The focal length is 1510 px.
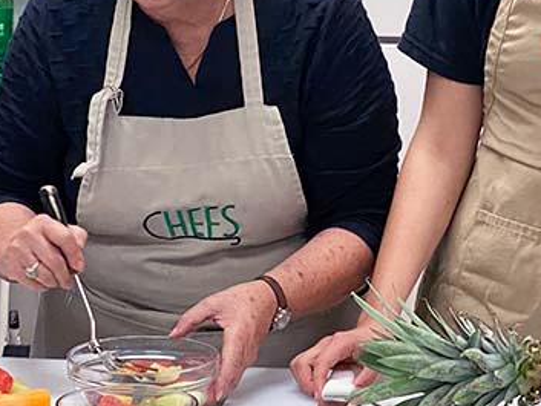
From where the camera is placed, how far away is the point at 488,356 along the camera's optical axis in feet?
4.79

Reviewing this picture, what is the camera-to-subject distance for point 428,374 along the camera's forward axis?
1.46 m

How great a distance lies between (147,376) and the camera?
56.7 inches

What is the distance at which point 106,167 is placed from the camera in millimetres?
1770

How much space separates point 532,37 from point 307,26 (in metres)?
0.26

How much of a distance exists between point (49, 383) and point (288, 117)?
0.42 metres

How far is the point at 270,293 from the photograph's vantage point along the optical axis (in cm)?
162

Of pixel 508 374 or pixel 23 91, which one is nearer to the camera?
pixel 508 374

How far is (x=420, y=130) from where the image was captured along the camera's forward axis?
183 centimetres

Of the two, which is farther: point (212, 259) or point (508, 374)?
point (212, 259)

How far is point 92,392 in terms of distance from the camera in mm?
1382

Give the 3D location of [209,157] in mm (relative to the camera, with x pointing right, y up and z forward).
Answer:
(-72, 54, 1768)

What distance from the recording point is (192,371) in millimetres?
1454

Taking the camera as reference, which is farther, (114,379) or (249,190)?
(249,190)

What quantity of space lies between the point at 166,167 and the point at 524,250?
0.44 metres

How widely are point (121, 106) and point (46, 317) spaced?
33 cm

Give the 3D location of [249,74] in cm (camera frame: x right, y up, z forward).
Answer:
(-2, 15, 175)

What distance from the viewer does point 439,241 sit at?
1.86 m

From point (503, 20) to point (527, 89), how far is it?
9 centimetres

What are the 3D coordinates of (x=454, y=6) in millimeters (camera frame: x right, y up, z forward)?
(219, 234, 1804)

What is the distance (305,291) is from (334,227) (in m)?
0.13
